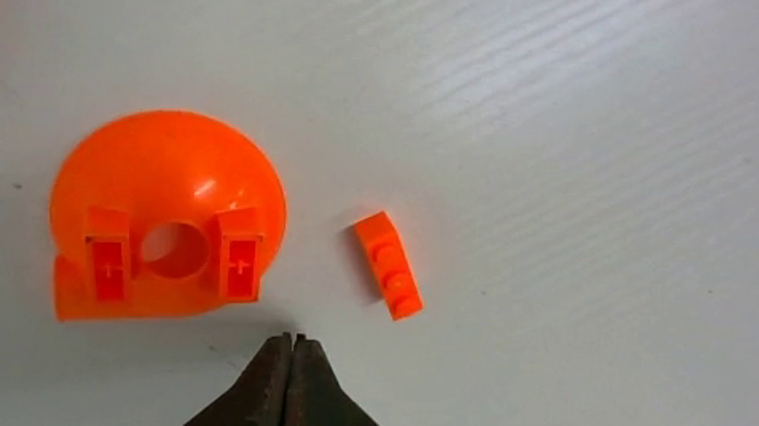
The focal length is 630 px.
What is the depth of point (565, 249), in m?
0.16
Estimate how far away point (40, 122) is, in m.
0.11
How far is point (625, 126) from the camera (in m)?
0.14
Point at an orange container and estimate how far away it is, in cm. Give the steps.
Location: (168, 206)
Edge pixels: (50, 217), (285, 210)
Size in pixels = sqrt((285 - 50)**2 + (217 - 210)**2) = 235 px
Physical size ~ 4.6 cm
Depth = focal length * physical size / size in pixels = 630 * 4.6 / 235 = 12.3 cm
